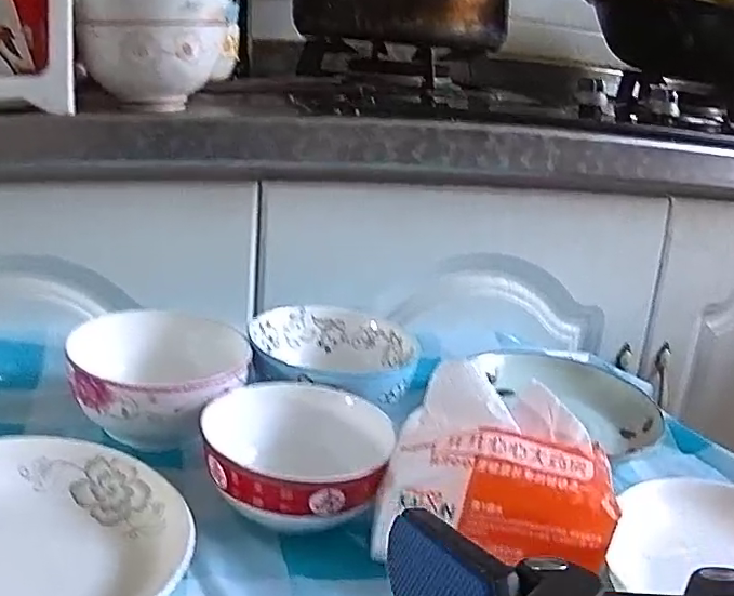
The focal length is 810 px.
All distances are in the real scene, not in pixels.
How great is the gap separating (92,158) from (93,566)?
1.035 feet

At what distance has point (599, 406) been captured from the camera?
1.981ft

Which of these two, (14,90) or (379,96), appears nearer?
(14,90)

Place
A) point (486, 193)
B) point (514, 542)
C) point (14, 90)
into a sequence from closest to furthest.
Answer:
point (514, 542) → point (14, 90) → point (486, 193)

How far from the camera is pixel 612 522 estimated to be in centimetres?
38.3

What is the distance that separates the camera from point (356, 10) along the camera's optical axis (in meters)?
0.772

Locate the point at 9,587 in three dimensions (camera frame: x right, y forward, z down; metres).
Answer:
(-0.169, 0.341, 0.143)

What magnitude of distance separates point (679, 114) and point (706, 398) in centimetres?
30.9

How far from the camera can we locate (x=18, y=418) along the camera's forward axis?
49.4 cm

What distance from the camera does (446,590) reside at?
4.53 inches

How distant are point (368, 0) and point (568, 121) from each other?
0.771 ft

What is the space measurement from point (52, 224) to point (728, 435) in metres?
0.750

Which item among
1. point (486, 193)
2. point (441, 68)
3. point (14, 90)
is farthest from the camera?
point (441, 68)

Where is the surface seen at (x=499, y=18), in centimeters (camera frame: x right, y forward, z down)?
(15.3, 81.9, -29.7)

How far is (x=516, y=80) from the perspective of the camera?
3.295ft

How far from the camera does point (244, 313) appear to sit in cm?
65.6

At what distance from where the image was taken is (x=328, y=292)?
67.0cm

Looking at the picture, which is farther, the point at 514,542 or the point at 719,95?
the point at 719,95

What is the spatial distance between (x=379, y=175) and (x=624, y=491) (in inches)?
12.35

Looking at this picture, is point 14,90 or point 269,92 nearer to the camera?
point 14,90

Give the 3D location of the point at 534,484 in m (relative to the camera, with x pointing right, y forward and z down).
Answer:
(0.086, 0.387, 0.091)

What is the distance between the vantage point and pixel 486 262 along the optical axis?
0.700 metres

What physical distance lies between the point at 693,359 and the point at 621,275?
0.146 metres
